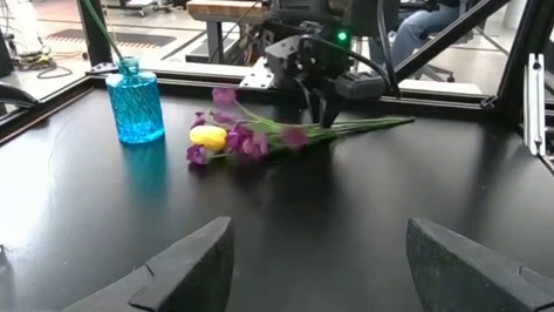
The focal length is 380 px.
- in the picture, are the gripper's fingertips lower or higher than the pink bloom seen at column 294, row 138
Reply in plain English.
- In the picture, the gripper's fingertips appear lower than the pink bloom seen at column 294, row 138.
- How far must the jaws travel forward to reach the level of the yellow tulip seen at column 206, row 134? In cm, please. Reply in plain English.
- 36.1 cm more.
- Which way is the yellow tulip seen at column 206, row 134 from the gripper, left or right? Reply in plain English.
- For the yellow tulip seen at column 206, row 134, it's left.
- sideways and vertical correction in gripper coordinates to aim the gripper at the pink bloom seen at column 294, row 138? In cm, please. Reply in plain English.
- The in-plane displacement from the gripper axis to the pink bloom seen at column 294, row 138 amounts to 0.6 cm to the left and 7.4 cm down.
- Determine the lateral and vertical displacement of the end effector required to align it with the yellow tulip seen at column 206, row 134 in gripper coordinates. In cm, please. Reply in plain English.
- In the gripper frame, pointing the fingers straight at the yellow tulip seen at column 206, row 134 calls for a shift of 11.5 cm to the left and 6.2 cm down.
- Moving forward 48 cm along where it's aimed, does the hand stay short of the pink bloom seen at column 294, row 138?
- No.
